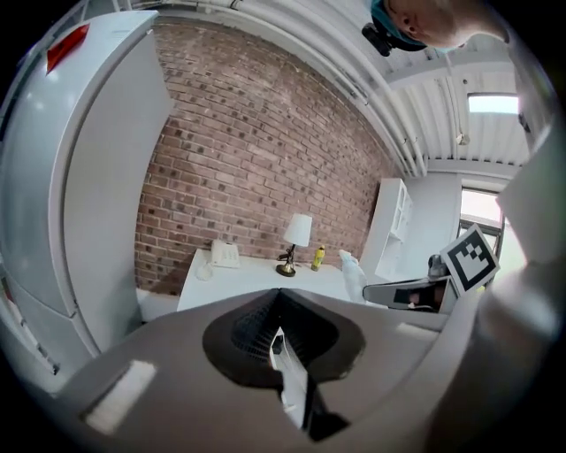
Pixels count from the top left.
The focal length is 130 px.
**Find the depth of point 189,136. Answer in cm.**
59.4

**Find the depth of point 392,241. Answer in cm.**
181.2

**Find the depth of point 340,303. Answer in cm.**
7.9

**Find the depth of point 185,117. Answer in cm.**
54.8

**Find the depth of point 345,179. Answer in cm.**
123.9

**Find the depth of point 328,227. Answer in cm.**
124.5

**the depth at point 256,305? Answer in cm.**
8.0

